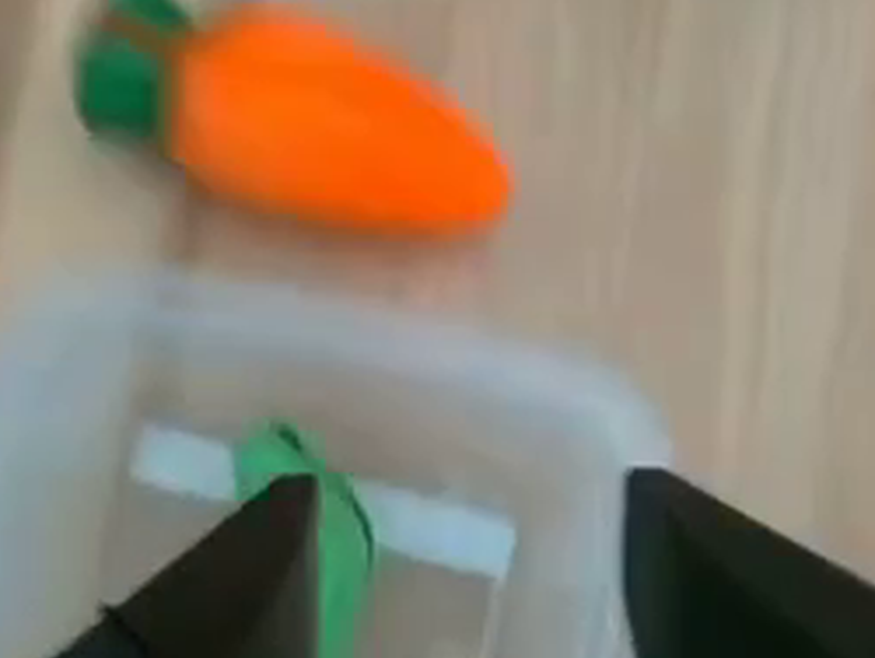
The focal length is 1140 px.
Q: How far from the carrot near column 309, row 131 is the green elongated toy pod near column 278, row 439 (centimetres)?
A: The green elongated toy pod near column 278, row 439 and the carrot near column 309, row 131 are 6.2 cm apart.
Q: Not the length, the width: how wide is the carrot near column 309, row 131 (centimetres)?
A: To grasp the carrot near column 309, row 131, the gripper must open about 3.7 cm.
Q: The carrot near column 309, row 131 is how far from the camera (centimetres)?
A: From the viewpoint of this photo, the carrot near column 309, row 131 is 22.0 cm away.
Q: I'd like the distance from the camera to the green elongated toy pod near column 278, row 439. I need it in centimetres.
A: The camera sees the green elongated toy pod near column 278, row 439 at a depth of 23.1 cm.
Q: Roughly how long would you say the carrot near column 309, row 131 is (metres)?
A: The longest visible dimension of the carrot near column 309, row 131 is 0.090 m.
